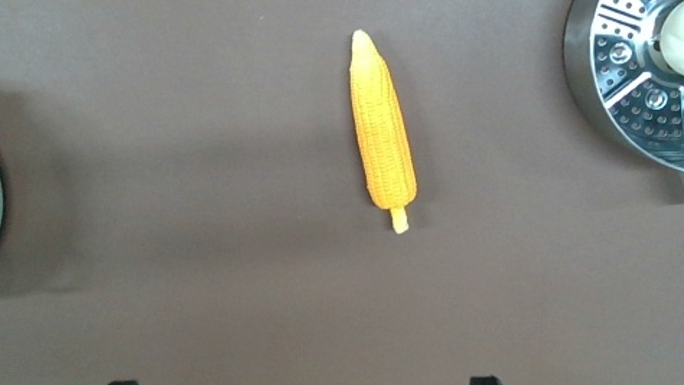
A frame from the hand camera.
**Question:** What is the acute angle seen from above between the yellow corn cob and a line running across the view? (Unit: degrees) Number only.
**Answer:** 76

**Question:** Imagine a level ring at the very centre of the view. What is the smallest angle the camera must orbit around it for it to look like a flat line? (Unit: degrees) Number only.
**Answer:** 75

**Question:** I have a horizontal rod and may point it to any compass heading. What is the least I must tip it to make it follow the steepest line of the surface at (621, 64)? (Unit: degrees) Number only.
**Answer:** 0

